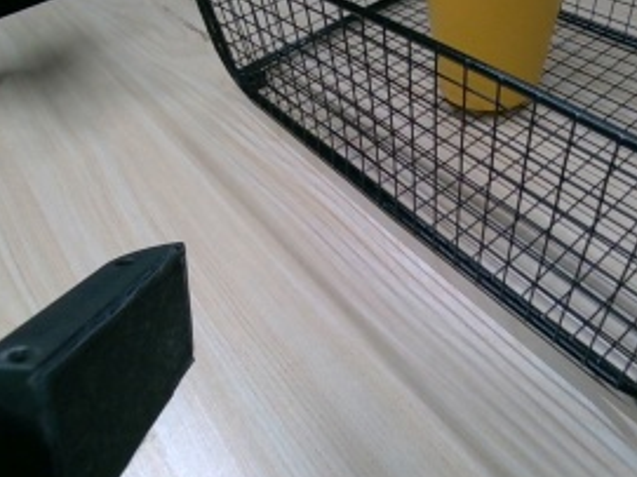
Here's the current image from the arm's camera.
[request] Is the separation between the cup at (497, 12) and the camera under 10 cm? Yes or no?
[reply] no
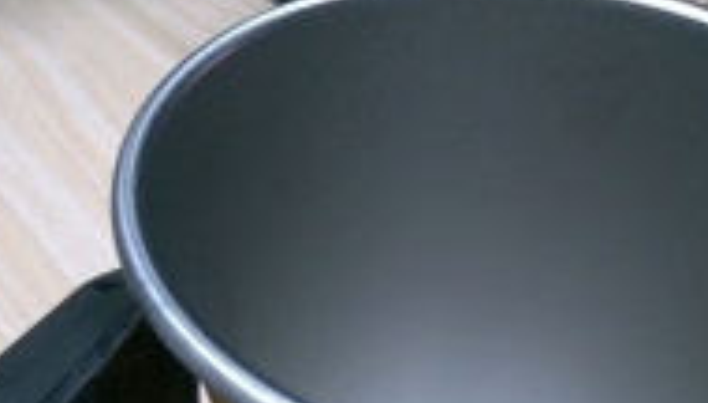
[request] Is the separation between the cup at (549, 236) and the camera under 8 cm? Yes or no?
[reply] no
